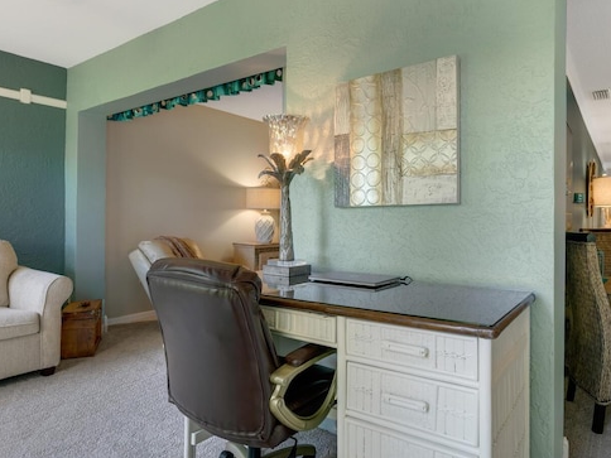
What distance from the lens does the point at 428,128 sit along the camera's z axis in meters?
1.82

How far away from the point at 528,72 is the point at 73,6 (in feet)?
9.61

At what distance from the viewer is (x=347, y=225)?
2.13m

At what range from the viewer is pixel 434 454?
1.21 metres

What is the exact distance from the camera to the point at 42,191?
4039 millimetres

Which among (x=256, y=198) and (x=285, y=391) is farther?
(x=256, y=198)

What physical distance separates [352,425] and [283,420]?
0.75 feet

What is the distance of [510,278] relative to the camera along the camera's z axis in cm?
162

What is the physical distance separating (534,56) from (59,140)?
4.17 m

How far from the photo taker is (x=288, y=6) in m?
2.32

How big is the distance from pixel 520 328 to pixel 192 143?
14.5ft

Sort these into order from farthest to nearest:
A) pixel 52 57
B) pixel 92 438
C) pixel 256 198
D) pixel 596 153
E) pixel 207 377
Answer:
pixel 596 153
pixel 256 198
pixel 52 57
pixel 92 438
pixel 207 377

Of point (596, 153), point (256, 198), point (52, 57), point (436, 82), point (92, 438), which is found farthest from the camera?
point (596, 153)

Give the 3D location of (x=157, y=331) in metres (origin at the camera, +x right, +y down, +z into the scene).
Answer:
(-1.49, 1.03, 4.31)

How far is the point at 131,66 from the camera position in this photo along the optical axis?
11.0 feet

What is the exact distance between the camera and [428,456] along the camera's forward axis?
1223mm

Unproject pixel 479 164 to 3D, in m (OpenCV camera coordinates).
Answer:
(0.73, -0.27, 1.70)

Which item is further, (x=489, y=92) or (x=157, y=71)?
(x=157, y=71)

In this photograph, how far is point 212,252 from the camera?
5299 mm

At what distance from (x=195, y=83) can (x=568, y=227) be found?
3381 mm

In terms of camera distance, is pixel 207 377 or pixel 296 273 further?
pixel 296 273

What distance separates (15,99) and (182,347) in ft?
11.8

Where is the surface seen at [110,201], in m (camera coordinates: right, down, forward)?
(-2.00, -0.29, 4.39)
